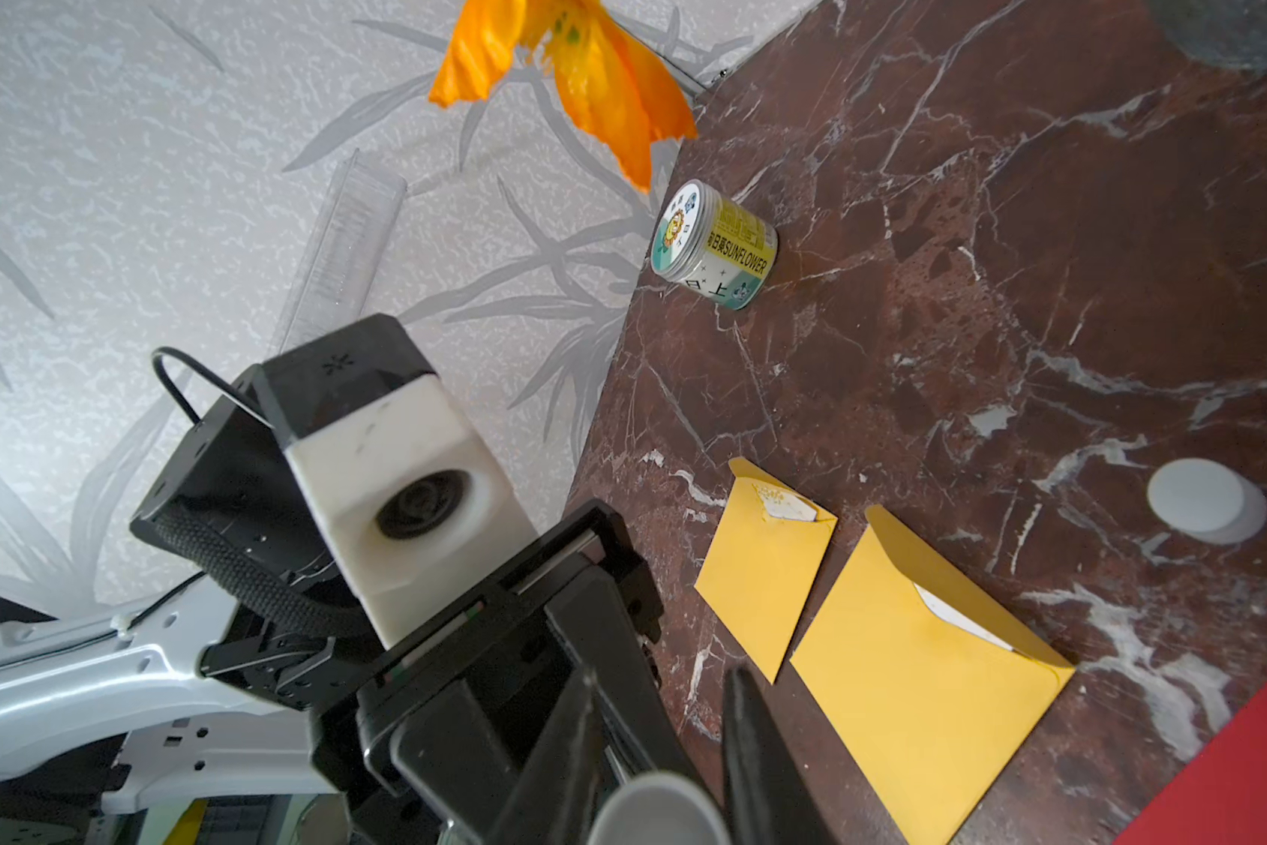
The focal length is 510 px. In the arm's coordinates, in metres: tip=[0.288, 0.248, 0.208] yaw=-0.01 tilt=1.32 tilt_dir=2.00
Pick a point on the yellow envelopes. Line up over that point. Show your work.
Yellow envelopes: at (913, 701)
Where the gripper would land: (1139, 735)
Gap right in the picture ≈ -0.085 m
Gap up in the picture ≈ 0.017 m
Picture right, in the arm's axes = (cos(yaw), sin(yaw)) = (cos(-0.01), sin(-0.01)) = (1.000, -0.010)
Picture up, in the arm's axes = (-sin(yaw), cos(yaw)) = (0.010, 1.000)
Move = gap right · picture right + gap up · picture up = -0.085 · (1.000, -0.010) + 0.017 · (0.010, 1.000) = (-0.085, 0.018) m
New position = tip + move = (0.288, 0.248) + (-0.085, 0.018) = (0.203, 0.266) m
Distance to move = √((-0.085)² + 0.018²) = 0.087 m
Lined up already (within 0.02 m)? 0.087 ≥ 0.02, so no
